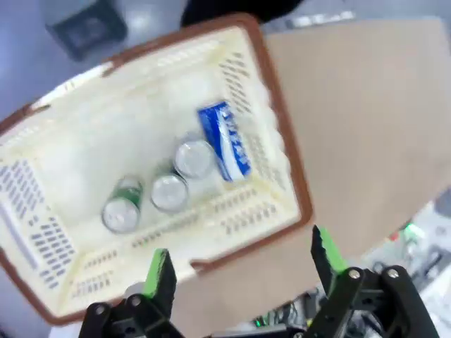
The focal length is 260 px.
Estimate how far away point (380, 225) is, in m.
0.604
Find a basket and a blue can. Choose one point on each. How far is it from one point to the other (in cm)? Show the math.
Basket: pixel (111, 123), depth ~ 39.6 cm
Blue can: pixel (218, 123), depth ~ 38.6 cm
Offset in the image plane ~ 18.1 cm
Depth offset = 39.6 - 38.6 = 1.0 cm
Straight-line distance = sqrt(offset in the image plane**2 + depth offset**2) = sqrt(18.1**2 + 1.0**2) = 18.1 cm
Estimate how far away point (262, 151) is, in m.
0.354
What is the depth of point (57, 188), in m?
0.394
